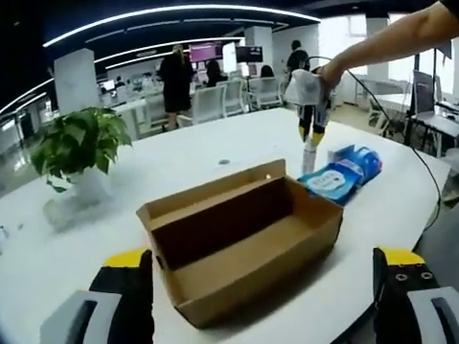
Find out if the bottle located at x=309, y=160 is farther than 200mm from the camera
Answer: yes
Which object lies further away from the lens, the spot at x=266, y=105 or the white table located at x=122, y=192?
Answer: the spot at x=266, y=105
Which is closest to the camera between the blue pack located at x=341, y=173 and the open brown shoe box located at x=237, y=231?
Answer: the open brown shoe box
